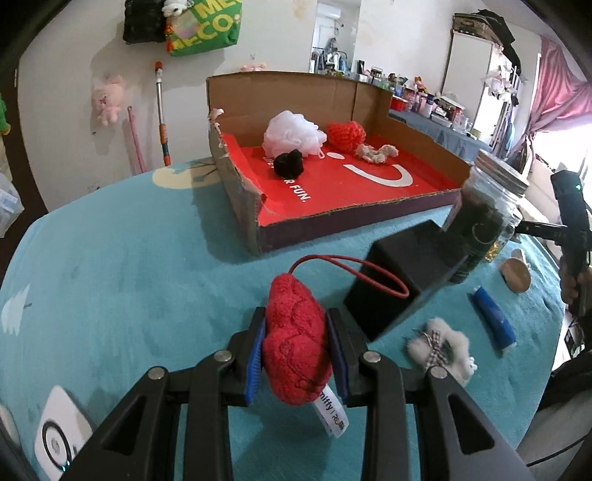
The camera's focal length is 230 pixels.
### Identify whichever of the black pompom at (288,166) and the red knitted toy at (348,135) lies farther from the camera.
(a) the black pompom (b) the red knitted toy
(b) the red knitted toy

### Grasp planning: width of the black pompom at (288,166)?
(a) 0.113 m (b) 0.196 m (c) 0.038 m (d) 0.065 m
(c) 0.038 m

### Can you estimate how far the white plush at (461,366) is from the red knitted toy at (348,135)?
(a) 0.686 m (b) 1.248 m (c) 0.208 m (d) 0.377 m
(d) 0.377 m

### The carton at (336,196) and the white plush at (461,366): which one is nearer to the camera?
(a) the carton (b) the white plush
(b) the white plush

